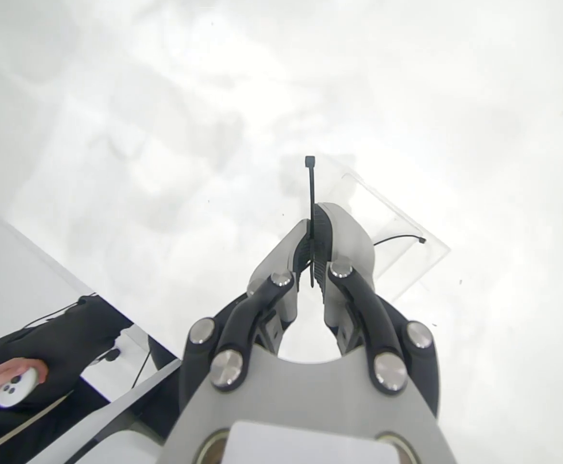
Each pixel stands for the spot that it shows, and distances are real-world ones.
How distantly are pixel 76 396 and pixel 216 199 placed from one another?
2.696 feet

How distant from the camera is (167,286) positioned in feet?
0.861

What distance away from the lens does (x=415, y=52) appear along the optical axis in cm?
13.8

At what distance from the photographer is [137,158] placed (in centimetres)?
23.3

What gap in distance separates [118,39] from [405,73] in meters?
0.257

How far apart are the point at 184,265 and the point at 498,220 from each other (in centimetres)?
29.3

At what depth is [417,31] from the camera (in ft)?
0.441

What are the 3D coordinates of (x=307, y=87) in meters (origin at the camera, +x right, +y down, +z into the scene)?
(0.023, -0.120, 0.167)

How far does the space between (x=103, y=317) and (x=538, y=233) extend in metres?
0.854

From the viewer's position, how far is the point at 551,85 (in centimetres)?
11.6

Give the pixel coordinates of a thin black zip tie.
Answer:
[310,191]

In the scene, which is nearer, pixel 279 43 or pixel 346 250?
pixel 346 250

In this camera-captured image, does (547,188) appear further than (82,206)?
No

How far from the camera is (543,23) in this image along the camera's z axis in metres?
0.110

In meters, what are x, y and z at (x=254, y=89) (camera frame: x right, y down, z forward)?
(-0.022, -0.124, 0.181)

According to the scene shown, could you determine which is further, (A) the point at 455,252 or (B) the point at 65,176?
(B) the point at 65,176

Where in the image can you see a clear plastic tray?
(410, 262)

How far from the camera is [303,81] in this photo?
16.7 cm

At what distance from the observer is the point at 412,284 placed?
180 millimetres
